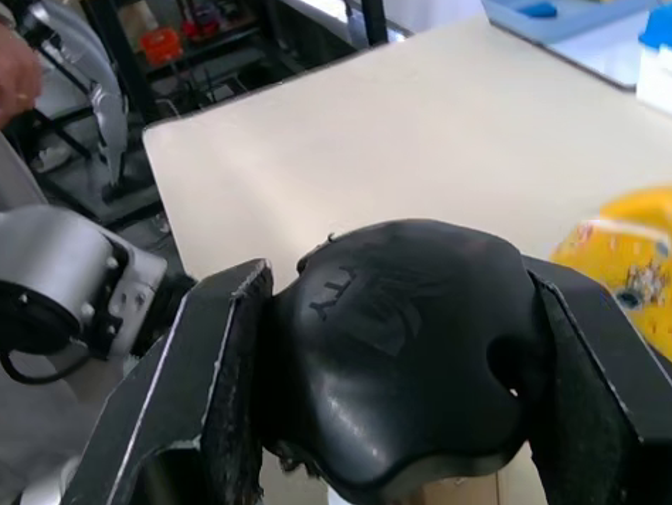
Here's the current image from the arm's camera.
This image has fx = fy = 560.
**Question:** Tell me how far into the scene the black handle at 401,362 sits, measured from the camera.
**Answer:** 6.9cm.

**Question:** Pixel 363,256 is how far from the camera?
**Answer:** 8.2cm.

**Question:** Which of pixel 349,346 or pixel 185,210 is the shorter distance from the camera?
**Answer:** Pixel 349,346.

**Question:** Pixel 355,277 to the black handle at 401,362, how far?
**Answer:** 1.5cm.

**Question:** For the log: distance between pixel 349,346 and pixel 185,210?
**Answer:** 57.1cm.

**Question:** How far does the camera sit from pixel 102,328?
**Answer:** 30.7cm.

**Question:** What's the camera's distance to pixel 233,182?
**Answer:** 63.5cm.

